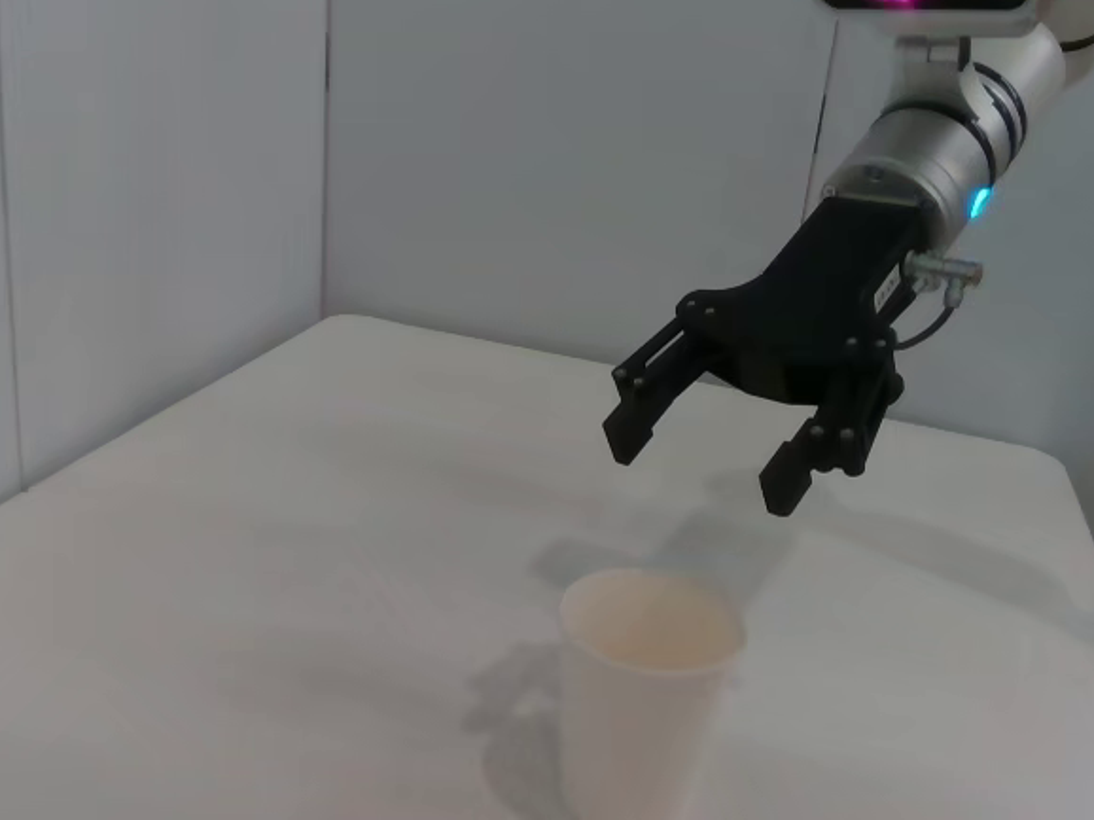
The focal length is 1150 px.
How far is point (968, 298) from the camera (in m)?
0.888
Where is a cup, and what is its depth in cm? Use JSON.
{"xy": [653, 641], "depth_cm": 46.8}
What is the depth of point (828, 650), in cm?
59.2
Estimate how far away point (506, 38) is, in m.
0.903
